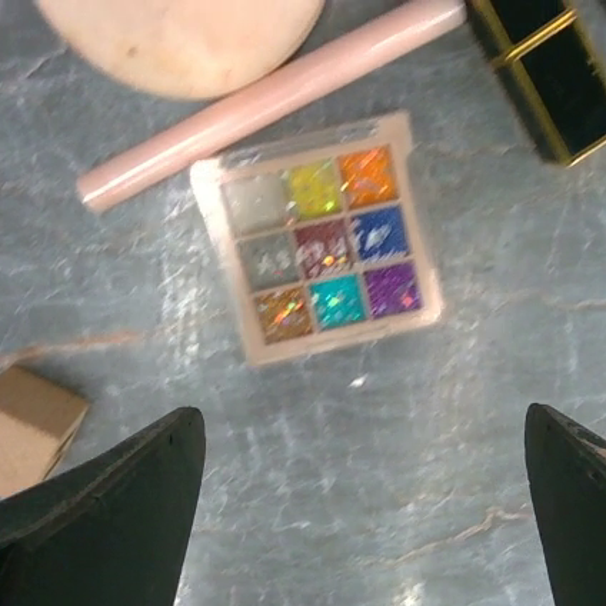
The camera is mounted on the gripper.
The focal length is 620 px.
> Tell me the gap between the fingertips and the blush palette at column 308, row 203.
8.6 cm
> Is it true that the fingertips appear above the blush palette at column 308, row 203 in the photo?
no
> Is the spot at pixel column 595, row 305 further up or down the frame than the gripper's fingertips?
up
